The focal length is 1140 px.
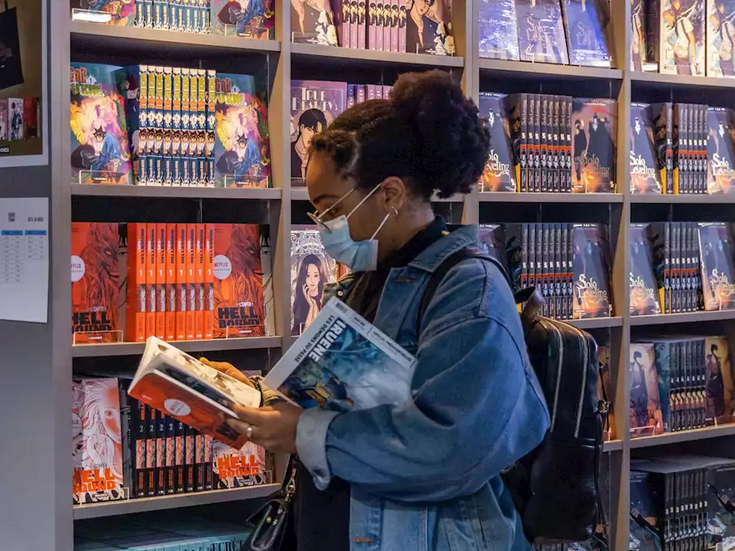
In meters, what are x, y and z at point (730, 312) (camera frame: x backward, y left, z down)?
(-3.86, -1.23, 0.12)

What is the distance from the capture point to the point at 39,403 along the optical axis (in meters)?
2.64

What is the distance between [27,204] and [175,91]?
0.50 meters

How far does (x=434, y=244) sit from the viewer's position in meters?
2.08

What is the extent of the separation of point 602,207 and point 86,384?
1805 millimetres

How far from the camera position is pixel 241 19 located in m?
2.93

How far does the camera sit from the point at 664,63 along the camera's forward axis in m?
3.76

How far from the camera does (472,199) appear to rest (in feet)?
10.8

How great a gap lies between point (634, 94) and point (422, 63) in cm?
115

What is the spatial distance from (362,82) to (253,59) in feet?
1.73

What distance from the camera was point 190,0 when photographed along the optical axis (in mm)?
2887

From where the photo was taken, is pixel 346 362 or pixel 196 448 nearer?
pixel 346 362

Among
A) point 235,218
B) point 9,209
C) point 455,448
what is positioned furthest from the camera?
point 235,218

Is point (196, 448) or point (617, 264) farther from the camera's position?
point (617, 264)

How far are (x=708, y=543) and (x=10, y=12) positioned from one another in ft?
9.56

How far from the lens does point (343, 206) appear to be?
2.16 m

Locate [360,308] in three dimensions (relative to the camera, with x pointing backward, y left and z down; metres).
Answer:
(-2.20, 0.01, 0.06)

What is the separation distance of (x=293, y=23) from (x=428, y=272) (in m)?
1.24

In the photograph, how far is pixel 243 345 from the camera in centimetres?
291

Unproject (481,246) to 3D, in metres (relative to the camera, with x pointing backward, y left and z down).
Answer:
(-2.16, -0.22, -0.06)

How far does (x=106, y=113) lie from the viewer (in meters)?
2.75

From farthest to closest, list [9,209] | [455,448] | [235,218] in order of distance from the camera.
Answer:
[235,218]
[9,209]
[455,448]

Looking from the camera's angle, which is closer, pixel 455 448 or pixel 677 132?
pixel 455 448
